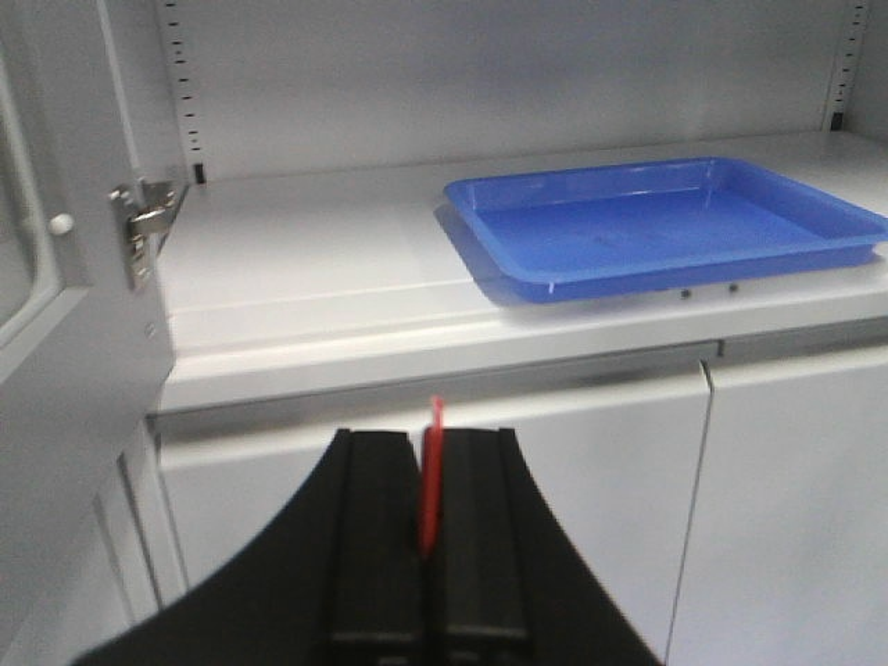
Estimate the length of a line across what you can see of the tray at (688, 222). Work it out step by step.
True size ≈ 32.9 cm
Edge pixels: (477, 243), (854, 206)
Apparent size = sqrt((854 - 477)^2 + (243 - 206)^2) = 379 px
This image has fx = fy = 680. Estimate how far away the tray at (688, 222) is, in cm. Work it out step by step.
Depth = focal length * true size / apparent size = 680 * 32.9 / 379 = 59.0 cm
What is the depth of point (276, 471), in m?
0.492
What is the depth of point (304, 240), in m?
0.655
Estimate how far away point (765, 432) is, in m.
0.569
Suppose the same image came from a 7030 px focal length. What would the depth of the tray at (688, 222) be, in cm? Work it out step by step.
Depth = focal length * true size / apparent size = 7030 * 32.9 / 379 = 610.3 cm
